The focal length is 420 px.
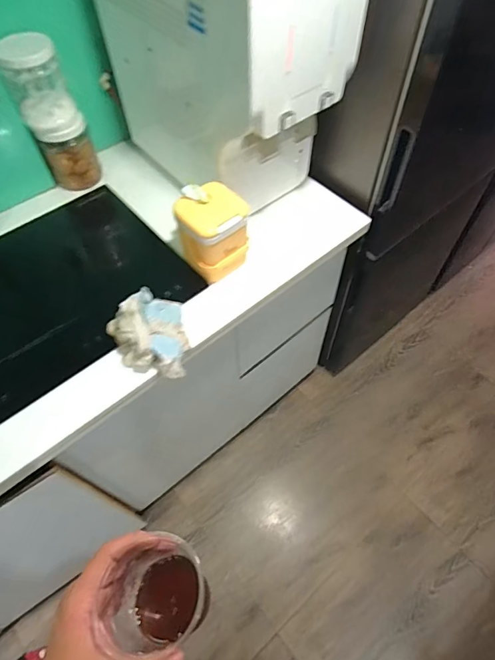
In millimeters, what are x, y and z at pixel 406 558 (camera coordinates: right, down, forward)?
(537, 774, 1406)

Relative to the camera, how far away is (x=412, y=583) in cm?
136.6

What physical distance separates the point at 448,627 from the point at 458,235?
1414 mm

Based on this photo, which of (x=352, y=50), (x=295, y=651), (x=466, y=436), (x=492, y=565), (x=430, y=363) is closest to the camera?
(x=352, y=50)

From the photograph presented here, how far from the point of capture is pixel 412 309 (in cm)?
191.5

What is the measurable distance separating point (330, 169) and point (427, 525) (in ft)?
4.071

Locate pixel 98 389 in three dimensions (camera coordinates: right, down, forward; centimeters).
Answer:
(-27.9, 11.1, 77.6)

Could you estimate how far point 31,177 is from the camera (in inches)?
43.55

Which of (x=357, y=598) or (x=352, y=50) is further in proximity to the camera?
(x=357, y=598)

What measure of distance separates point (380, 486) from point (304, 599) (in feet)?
1.509

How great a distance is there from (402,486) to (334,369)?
517 millimetres

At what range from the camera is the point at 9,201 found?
108.7 centimetres

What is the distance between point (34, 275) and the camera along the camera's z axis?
111.5cm

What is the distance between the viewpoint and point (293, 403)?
1701mm

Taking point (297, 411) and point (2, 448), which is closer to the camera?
point (2, 448)

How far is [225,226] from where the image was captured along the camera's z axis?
0.787 metres

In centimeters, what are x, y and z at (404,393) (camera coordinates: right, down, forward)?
(66.8, 27.0, 176.2)

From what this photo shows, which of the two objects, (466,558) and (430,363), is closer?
(466,558)

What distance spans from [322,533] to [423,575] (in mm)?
345

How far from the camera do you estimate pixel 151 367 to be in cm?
78.9

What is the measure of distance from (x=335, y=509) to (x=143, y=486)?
0.694 meters

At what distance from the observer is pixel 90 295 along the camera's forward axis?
1.289 m

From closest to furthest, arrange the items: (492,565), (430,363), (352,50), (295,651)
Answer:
(352,50) < (295,651) < (492,565) < (430,363)
